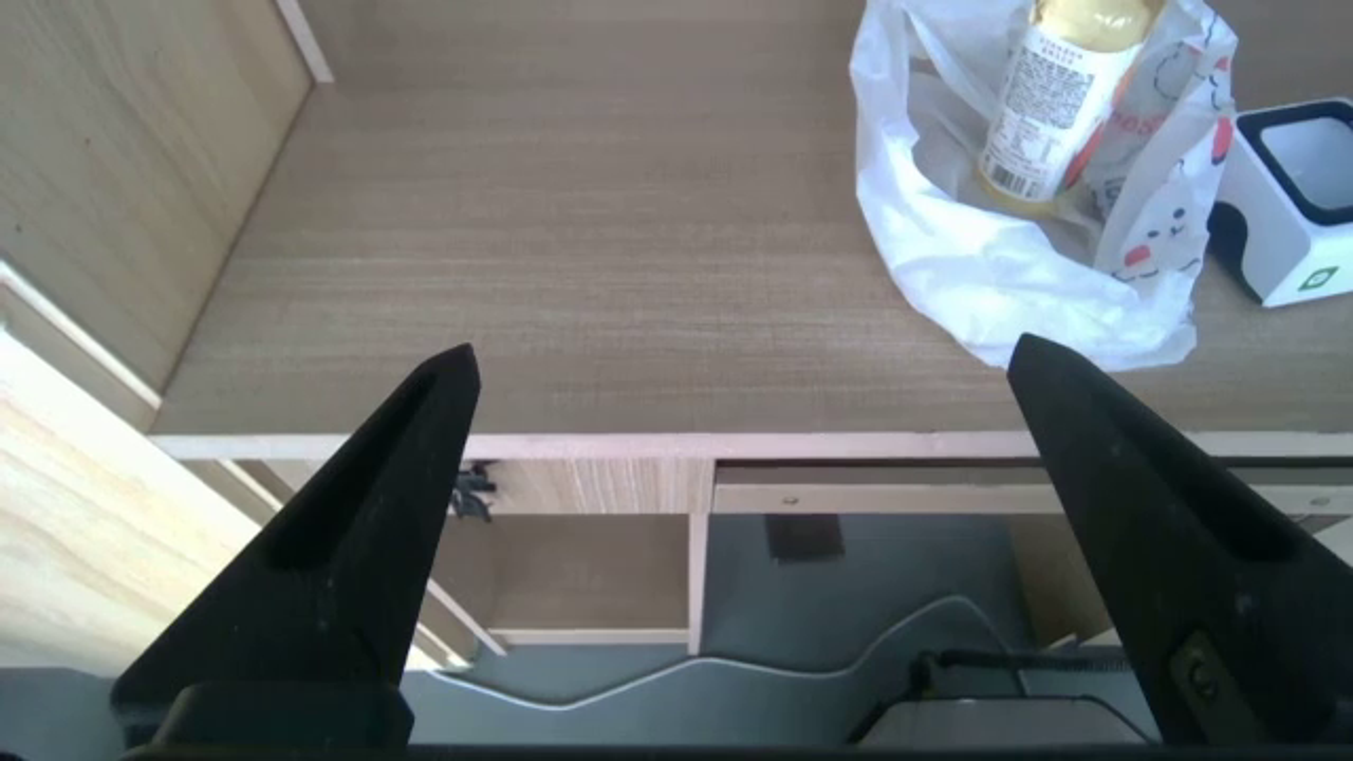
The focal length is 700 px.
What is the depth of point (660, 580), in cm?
91.2
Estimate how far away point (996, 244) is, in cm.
35.4
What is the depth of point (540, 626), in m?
0.875
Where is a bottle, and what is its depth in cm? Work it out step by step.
Location: (1068, 72)
Opposite edges: (1008, 71), (1108, 115)
Size in the image = sqrt((1108 - 1008)^2 + (115 - 71)^2) = 109 px
True size ≈ 6.2 cm
Distance = focal length * true size / size in the image = 700 * 6.2 / 109 = 39.8 cm
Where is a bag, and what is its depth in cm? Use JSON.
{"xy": [1079, 277], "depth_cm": 33.9}
